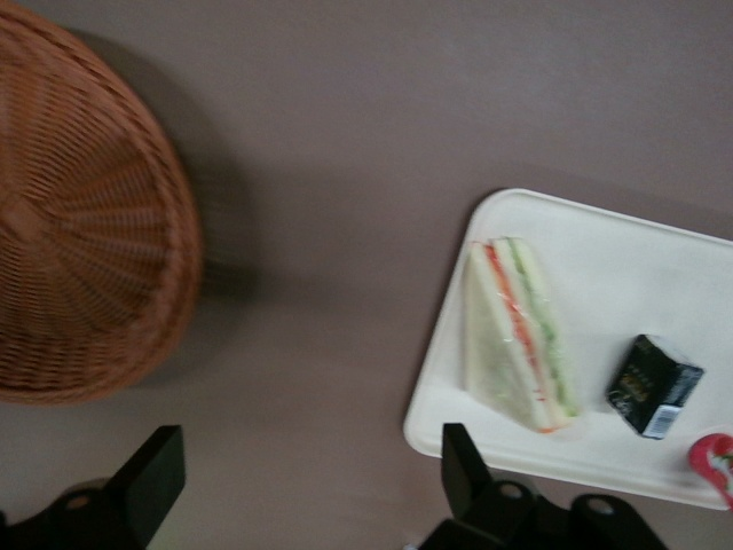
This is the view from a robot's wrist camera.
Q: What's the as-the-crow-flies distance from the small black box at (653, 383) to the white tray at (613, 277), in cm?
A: Roughly 9.3 cm
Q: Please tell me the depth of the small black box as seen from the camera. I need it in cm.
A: Roughly 36.7 cm
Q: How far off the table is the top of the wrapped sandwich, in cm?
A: Roughly 10.7 cm
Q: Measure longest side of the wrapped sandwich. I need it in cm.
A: Roughly 14.5 cm
